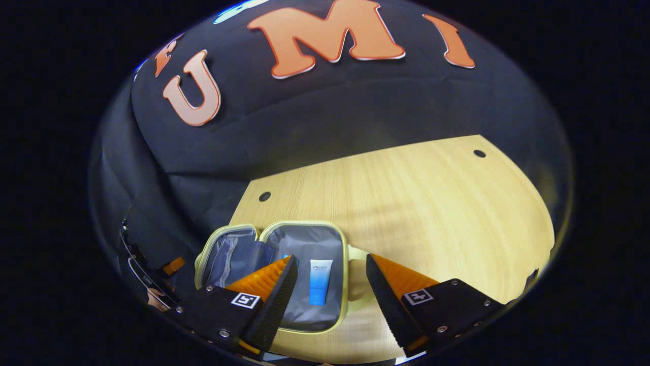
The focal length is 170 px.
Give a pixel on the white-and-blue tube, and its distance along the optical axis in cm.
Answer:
[318, 282], 28.8 cm

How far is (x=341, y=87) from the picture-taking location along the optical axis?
369mm

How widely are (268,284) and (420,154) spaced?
64.0 cm

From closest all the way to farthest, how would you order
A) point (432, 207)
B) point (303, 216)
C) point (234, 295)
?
point (234, 295), point (432, 207), point (303, 216)

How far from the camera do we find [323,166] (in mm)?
654

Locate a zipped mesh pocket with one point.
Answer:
(228,257)

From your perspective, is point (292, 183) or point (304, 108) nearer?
point (304, 108)

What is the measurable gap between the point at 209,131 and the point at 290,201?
43.7 centimetres

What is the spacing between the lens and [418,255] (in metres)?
0.30

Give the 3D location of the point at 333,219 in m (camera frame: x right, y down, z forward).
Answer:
(0.018, 0.102, 0.454)

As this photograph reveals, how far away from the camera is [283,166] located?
2.112 ft

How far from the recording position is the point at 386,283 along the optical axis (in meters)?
0.09

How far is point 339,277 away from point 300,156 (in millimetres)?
483

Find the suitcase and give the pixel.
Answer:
[345, 274]

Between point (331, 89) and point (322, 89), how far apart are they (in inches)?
0.94

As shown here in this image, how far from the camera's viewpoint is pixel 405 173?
19.46 inches

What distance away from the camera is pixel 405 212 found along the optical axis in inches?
15.57

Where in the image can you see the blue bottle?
(285,256)

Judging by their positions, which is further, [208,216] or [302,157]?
[208,216]

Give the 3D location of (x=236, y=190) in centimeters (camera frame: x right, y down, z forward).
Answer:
(-46.4, 1.3, 74.4)

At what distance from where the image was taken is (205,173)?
2.071ft
